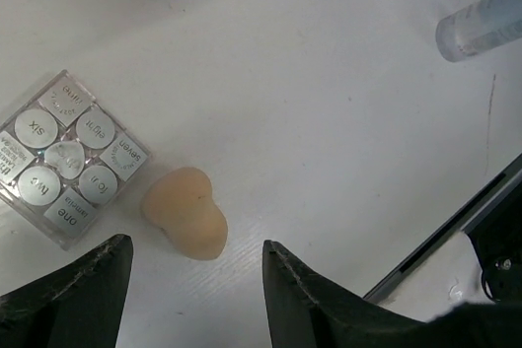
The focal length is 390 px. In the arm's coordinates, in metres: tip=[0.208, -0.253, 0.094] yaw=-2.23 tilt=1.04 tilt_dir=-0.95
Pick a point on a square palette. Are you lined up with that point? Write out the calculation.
Square palette: pixel (57, 156)
Spot straight below the gripper: (138, 243)
Error right in the image ≈ -0.046 m
Error up in the image ≈ 0.044 m
Image right, in the arm's axes = (cos(yaw), sin(yaw)) = (cos(-2.23), sin(-2.23)) = (-0.612, -0.790)
Image up, in the arm's axes = (-sin(yaw), cos(yaw)) = (0.790, -0.612)
Move = error right × image right + error up × image up = -0.046 × (-0.612, -0.790) + 0.044 × (0.790, -0.612) = (0.063, 0.009) m
New position = tip + move = (0.208, -0.253) + (0.063, 0.009) = (0.271, -0.244) m
Distance to move = √(0.063² + 0.009²) = 0.064 m
Lined up (within 0.02 m)? 0.064 ≥ 0.02, so no
